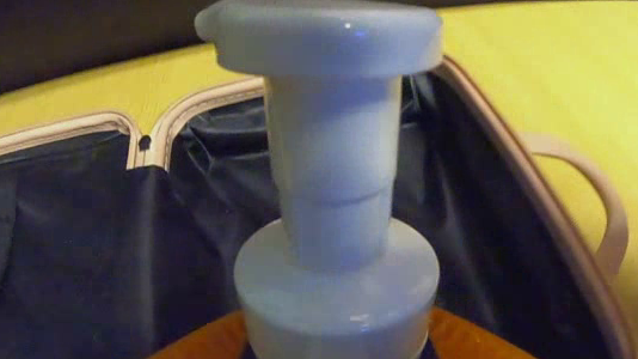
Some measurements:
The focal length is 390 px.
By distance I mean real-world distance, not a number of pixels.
A straight line from the spot at [416, 143] to the spot at [547, 302] would be 18cm long.
The camera's distance to the spot at [83, 96] is greater than its distance to the spot at [366, 291] by 33cm.
The range from the camera to the spot at [106, 269] is 22cm.
Comparing how far the spot at [554, 28] and the spot at [547, 302] are from the camera, the farther is the spot at [554, 28].
From the lens, the spot at [416, 143] is about 30cm away.
From the viewpoint of this photo, the spot at [391, 348] is 8cm away.
The vector from the spot at [83, 96] to the spot at [366, 291] has a length of 47cm.
